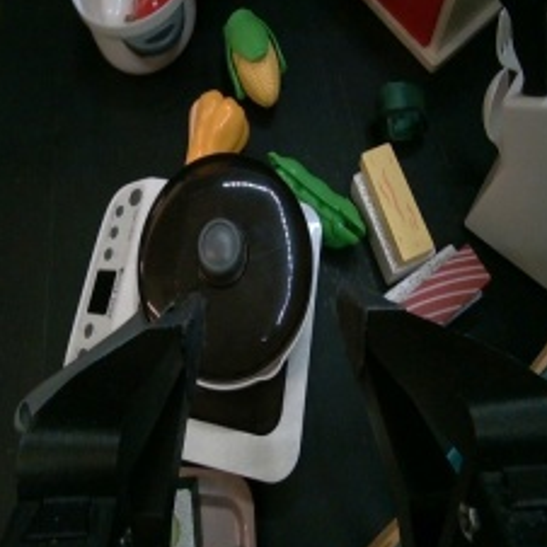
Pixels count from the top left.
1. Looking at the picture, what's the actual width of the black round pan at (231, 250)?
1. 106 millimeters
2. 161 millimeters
1
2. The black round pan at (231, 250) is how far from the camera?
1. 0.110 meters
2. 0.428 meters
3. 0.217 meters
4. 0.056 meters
3
